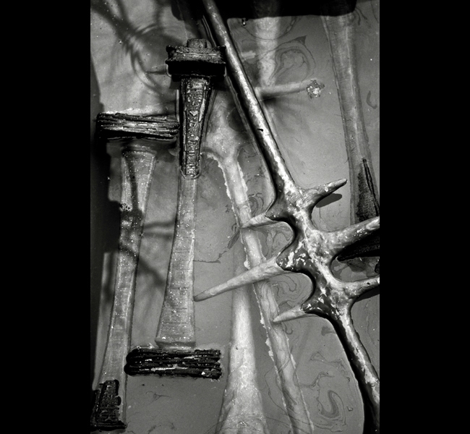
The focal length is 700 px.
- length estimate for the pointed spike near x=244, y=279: 12 centimetres
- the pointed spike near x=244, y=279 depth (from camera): 89 centimetres
